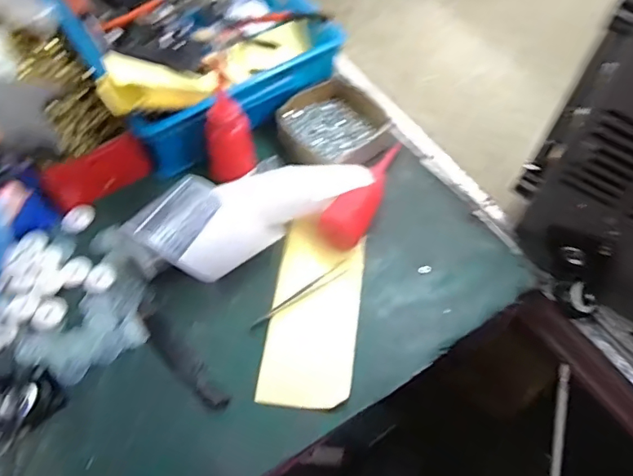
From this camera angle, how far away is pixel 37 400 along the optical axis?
469mm

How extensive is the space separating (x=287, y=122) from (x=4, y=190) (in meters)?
0.310

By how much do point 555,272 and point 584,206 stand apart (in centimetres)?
8.9

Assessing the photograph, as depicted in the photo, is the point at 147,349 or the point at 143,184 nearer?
the point at 147,349

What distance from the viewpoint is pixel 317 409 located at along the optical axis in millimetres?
476

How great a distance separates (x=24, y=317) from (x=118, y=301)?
8.8cm

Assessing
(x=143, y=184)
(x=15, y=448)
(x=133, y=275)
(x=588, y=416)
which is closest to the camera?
(x=15, y=448)

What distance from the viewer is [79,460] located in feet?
1.481

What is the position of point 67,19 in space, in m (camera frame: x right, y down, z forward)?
(-0.311, -0.273, 0.642)

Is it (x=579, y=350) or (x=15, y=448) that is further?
(x=579, y=350)

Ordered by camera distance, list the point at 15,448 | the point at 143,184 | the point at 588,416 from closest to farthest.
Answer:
the point at 15,448 → the point at 143,184 → the point at 588,416

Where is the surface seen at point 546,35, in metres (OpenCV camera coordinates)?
(0.355, -0.312, 0.766)

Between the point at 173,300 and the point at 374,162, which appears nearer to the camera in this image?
the point at 173,300

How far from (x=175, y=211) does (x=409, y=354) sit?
0.878 ft

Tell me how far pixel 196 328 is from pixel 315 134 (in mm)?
273

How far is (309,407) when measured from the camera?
1.567ft

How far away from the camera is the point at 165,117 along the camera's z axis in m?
0.559

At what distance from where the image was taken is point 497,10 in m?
0.817

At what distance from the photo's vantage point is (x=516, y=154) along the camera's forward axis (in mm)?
665

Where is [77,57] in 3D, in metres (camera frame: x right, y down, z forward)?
(-0.297, -0.224, 0.638)

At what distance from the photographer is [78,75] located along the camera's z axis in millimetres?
629

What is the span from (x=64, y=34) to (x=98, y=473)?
0.516 metres

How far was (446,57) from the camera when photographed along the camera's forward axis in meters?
0.783
